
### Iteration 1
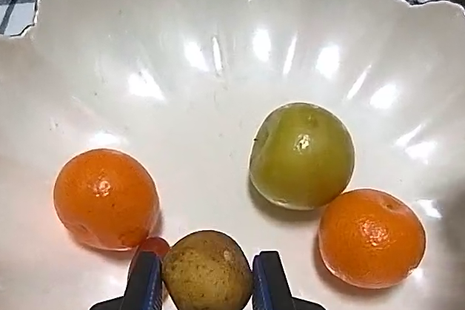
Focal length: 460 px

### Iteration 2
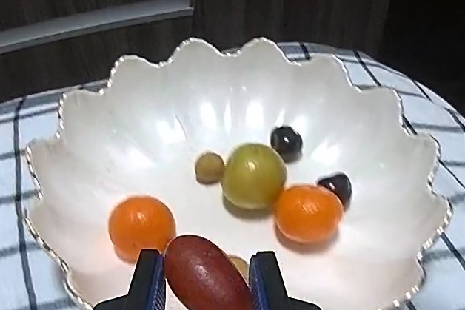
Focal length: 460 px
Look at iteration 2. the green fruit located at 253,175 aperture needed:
4.4 cm
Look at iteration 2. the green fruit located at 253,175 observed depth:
30.8 cm
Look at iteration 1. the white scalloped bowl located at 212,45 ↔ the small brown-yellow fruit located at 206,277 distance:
17.5 cm
